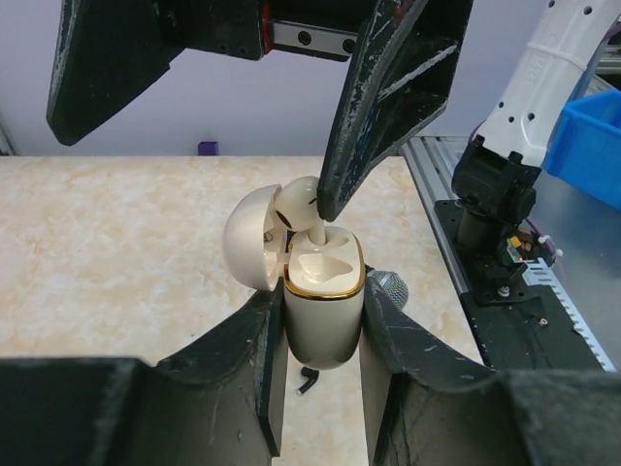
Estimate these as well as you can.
If you stretched a string from the cream-white earbud case near (323, 311) straight to the spot at pixel (518, 44), how long would it be?
[A] 60.6 inches [B] 15.2 inches [C] 30.4 inches
=> C
Tell me how much more distant the spot at pixel (518, 44) is than the spot at pixel (312, 213).
[A] 22.8 inches [B] 34.8 inches [C] 14.9 inches
=> A
Find the real distance, not the image one, between the spot at pixel (313, 83) and the spot at pixel (425, 21).
[A] 14.0 inches [B] 4.4 inches [C] 25.0 inches [D] 7.8 inches
=> C
How far from the camera would you say the cream-white earbud case near (323, 311) is?
[A] 2.8 inches [B] 4.2 inches
=> B
What's the camera's distance to the spot at pixel (425, 21)?
[A] 5.4 inches [B] 2.6 inches
=> A
